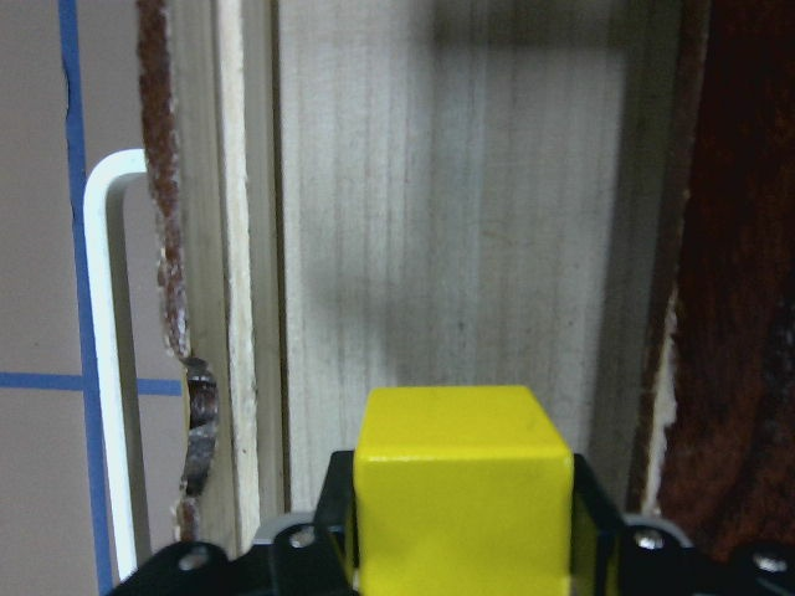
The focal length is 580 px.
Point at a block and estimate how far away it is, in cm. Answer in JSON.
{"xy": [465, 468], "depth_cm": 13.4}
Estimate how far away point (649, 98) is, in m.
0.210
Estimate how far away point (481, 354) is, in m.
0.231
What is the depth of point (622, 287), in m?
0.225
